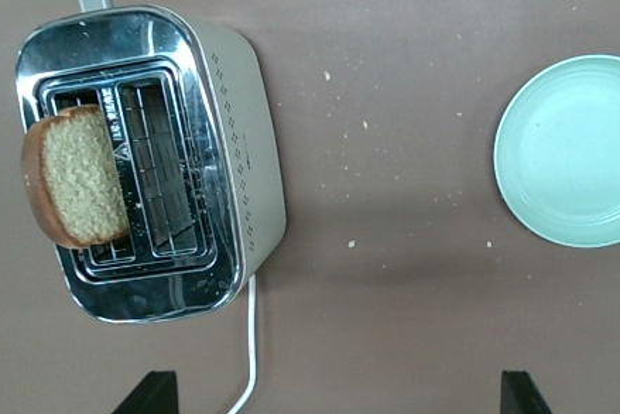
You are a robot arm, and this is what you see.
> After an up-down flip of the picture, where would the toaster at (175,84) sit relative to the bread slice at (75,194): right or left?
right
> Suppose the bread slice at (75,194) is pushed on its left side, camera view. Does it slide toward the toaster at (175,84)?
yes
